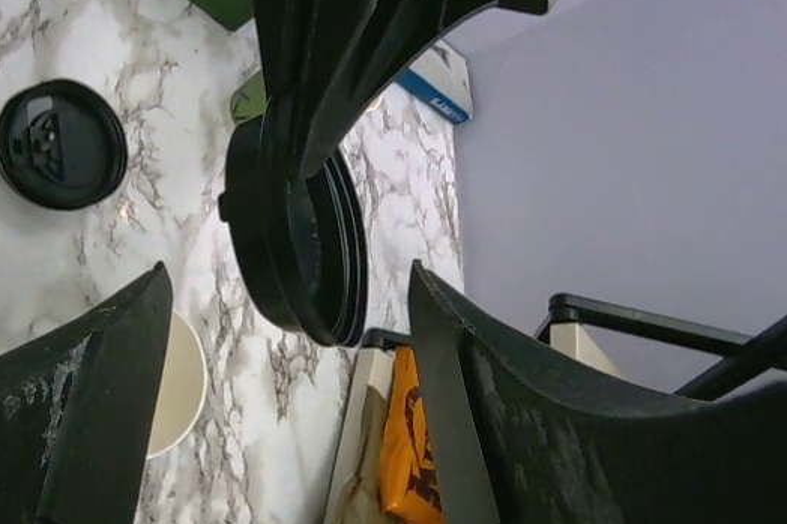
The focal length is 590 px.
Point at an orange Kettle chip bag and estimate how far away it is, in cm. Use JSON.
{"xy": [406, 464], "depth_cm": 51.8}
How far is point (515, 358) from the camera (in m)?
0.090
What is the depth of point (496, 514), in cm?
8.1
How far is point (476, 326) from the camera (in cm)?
10.5
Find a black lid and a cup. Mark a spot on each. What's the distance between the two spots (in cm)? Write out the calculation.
Black lid: at (59, 137), depth ≈ 42.1 cm
Cup: at (182, 389), depth ≈ 35.5 cm
Offset across the image ≈ 19.0 cm
Depth offset = 42.1 - 35.5 = 6.6 cm
Distance = √(offset across the image² + depth offset²) = √(19.0² + 6.6²) = 20.1 cm
